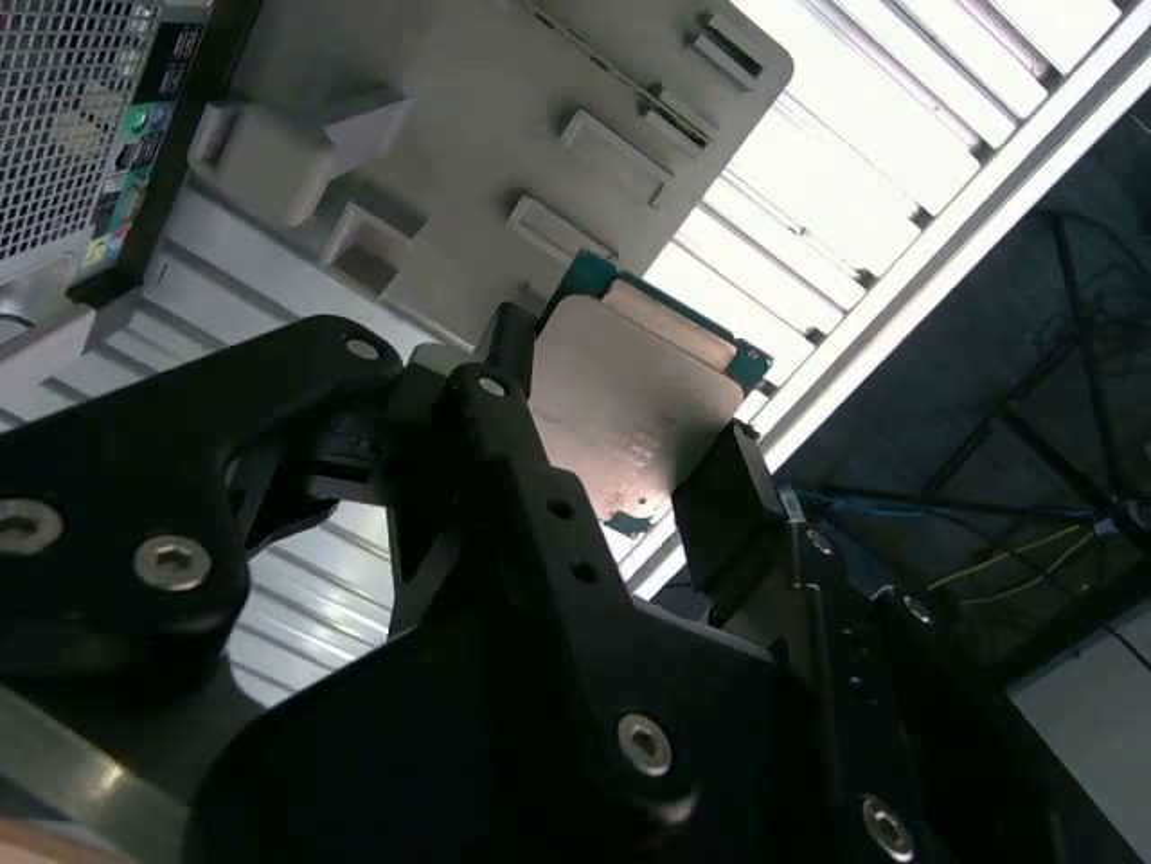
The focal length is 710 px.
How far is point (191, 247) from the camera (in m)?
0.377
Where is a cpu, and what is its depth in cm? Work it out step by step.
Location: (628, 404)
Edges: (536, 339), (703, 451)
Size in the image = √((703 − 536)² + (451 − 339)²) = 201 px
True size ≈ 4.1 cm
Distance from the camera = focal length × true size ÷ size in the image = 710 × 4.1 ÷ 201 = 14.5 cm
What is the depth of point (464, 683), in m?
0.069
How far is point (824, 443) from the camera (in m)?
1.360
